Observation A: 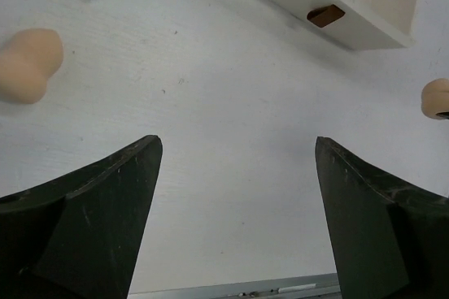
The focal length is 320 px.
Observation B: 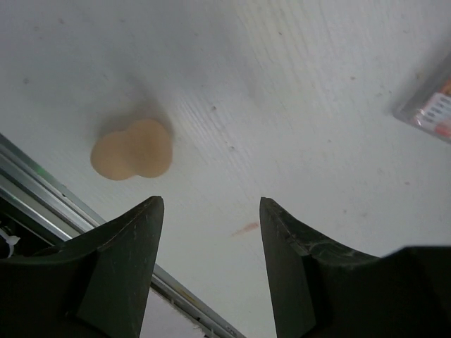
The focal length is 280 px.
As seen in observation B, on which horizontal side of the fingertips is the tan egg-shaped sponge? Left
